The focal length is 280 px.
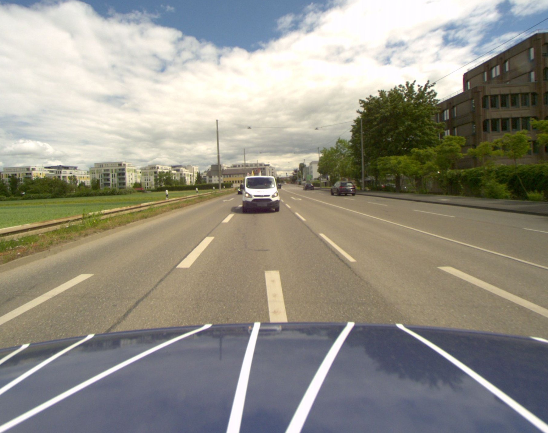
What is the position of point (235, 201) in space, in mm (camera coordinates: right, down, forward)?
(-3595, -1435, 25034)

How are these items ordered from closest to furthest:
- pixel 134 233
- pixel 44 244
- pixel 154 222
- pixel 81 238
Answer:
pixel 44 244 < pixel 81 238 < pixel 134 233 < pixel 154 222

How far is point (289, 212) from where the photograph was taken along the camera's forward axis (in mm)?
15515

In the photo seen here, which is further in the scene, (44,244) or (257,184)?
(257,184)

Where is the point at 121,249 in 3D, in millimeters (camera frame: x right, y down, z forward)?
(-4088, 857, 7285)

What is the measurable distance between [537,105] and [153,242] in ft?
157

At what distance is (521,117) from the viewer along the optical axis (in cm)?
3548

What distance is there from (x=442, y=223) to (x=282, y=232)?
6424 mm

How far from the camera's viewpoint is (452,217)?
41.5 ft

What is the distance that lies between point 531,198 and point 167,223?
1998cm

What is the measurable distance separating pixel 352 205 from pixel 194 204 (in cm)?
1084

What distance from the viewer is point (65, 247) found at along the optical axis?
22.4ft

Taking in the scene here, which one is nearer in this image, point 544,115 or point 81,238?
point 81,238

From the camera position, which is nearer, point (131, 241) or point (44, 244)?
point (44, 244)

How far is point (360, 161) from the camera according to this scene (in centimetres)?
4488

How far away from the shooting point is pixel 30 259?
226 inches

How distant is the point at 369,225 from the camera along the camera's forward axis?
10566 mm

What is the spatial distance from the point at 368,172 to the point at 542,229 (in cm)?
3079

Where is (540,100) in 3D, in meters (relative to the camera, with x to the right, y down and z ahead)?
(32.98, -14.54, 35.05)

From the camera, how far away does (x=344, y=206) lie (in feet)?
60.1

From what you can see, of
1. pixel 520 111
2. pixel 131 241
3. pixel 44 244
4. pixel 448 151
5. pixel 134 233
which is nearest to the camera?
pixel 44 244

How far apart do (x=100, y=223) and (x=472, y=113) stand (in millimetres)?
43913

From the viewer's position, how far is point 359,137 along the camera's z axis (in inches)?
1739
